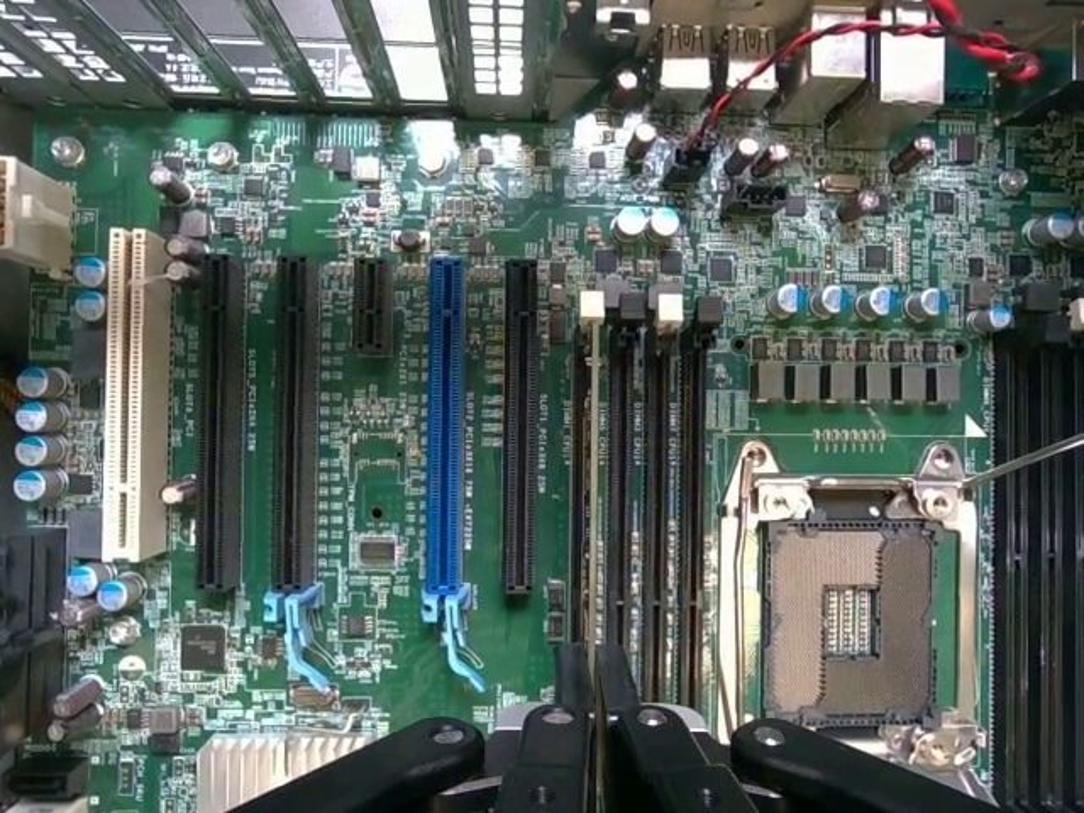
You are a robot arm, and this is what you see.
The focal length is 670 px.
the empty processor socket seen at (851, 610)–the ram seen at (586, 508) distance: 8.3cm
